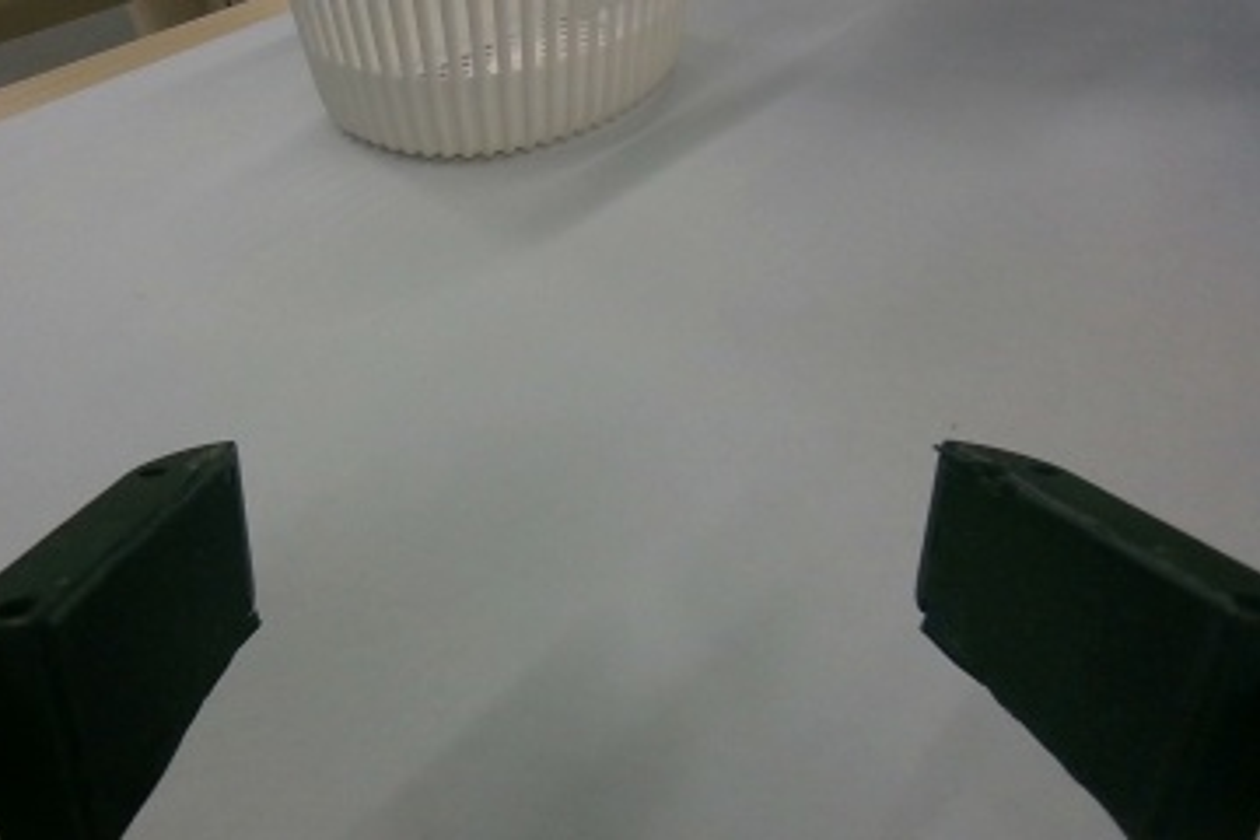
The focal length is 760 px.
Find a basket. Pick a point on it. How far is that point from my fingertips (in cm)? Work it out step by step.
Where the fingertips would meet: pixel (590, 470), depth: about 11.4 cm
Basket: pixel (449, 78), depth: about 25.1 cm
Ahead = object depth - fingertip depth = 25.1 - 11.4 = 13.7 cm
Right of the fingertips: about -3.5 cm
Down from the fingertips: about -12.1 cm
Straight-line distance = sqrt(ahead^2 + right^2 + down^2) = sqrt(13.7^2 + (-3.5)^2 + (-12.1)^2) = 18.6 cm
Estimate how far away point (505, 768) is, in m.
0.135
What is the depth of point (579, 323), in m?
0.212
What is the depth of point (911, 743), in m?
0.133
